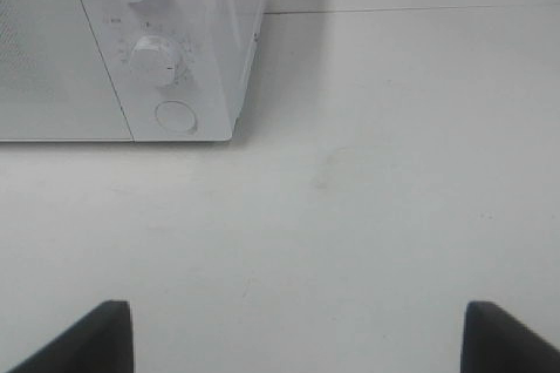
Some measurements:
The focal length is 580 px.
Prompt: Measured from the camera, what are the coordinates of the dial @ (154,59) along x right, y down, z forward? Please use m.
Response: (-0.112, -0.100, 0.454)

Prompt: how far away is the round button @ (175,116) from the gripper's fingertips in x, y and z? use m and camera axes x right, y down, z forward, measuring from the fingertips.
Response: (-0.109, -0.094, 0.396)

